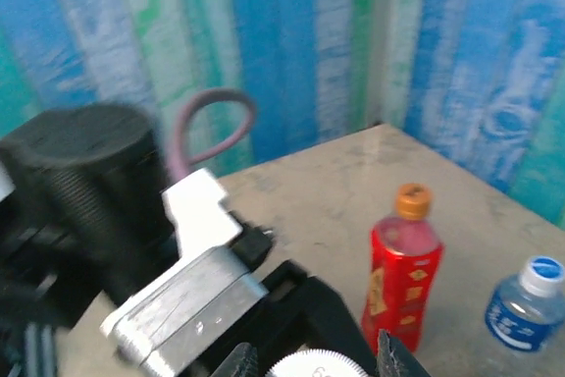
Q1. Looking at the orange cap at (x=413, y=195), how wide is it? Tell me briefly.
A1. Side to side, the width of the orange cap at (x=413, y=195) is about 2.8 centimeters.

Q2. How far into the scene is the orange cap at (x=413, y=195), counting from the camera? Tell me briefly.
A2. Relative to the camera, the orange cap at (x=413, y=195) sits at a depth of 31.6 centimeters.

